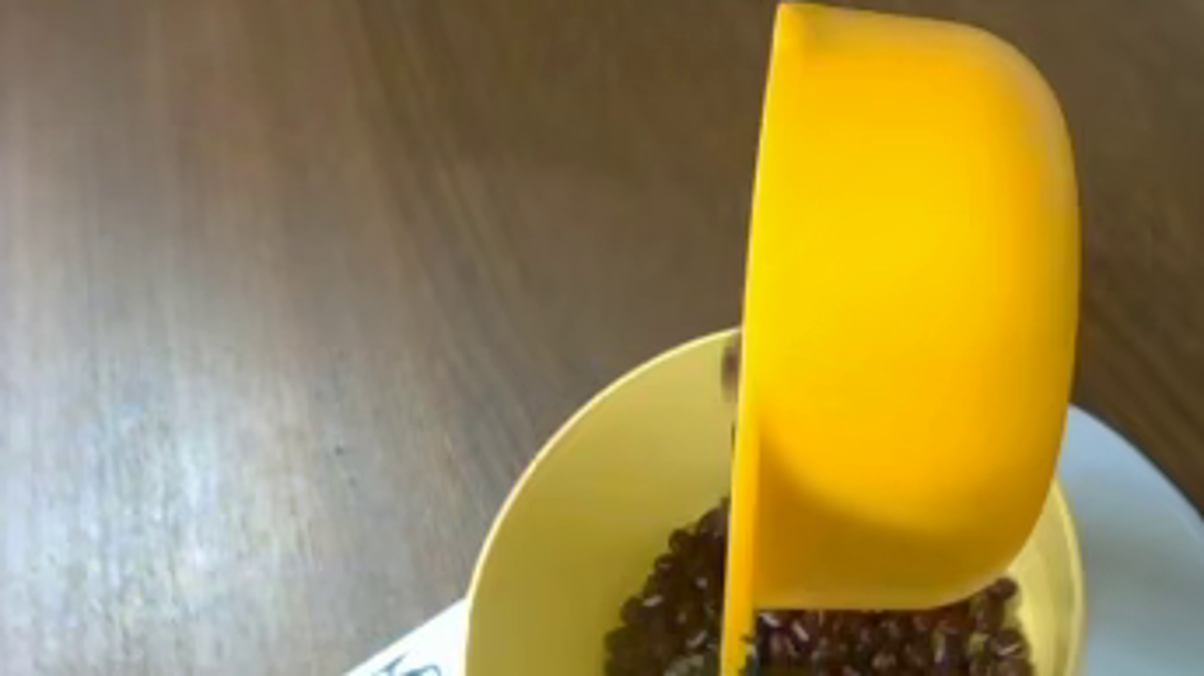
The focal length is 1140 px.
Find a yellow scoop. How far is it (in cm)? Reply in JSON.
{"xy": [911, 271], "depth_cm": 9.4}
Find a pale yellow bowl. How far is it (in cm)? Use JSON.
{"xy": [624, 478], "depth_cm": 25.4}
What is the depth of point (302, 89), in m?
0.50
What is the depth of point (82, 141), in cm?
53.1
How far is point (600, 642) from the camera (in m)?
0.25
